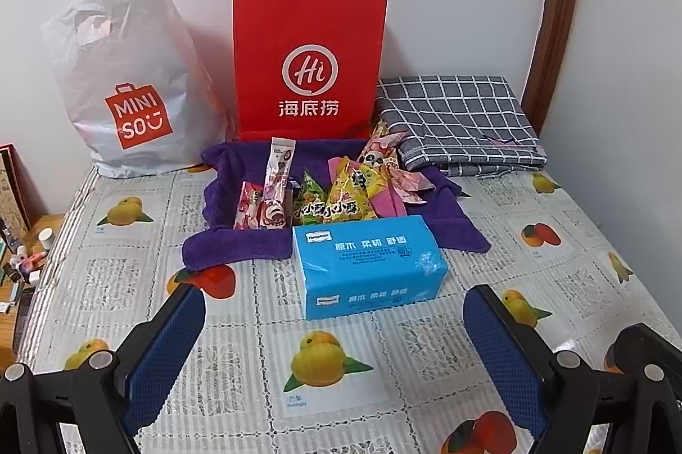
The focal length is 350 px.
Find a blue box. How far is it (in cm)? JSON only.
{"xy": [382, 262], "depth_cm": 34.4}
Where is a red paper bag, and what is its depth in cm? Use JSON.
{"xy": [307, 49], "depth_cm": 48.0}
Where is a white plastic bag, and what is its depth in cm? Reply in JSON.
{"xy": [144, 110], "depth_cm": 44.9}
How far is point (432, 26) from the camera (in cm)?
62.8
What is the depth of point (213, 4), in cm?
51.5
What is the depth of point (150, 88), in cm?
42.1
